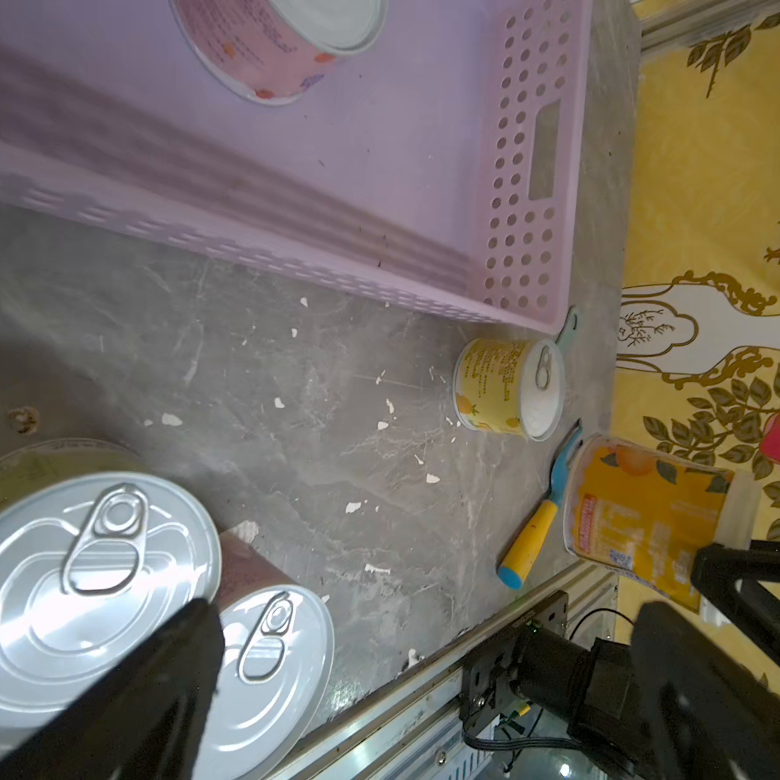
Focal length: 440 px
Question: how far do the fingers have to go forward to get to the loose yellow can near column 496, row 385
Answer: 228 mm.

Question: Is the loose yellow can near column 496, row 385 leftward or rightward of the gripper?
Answer: Right.

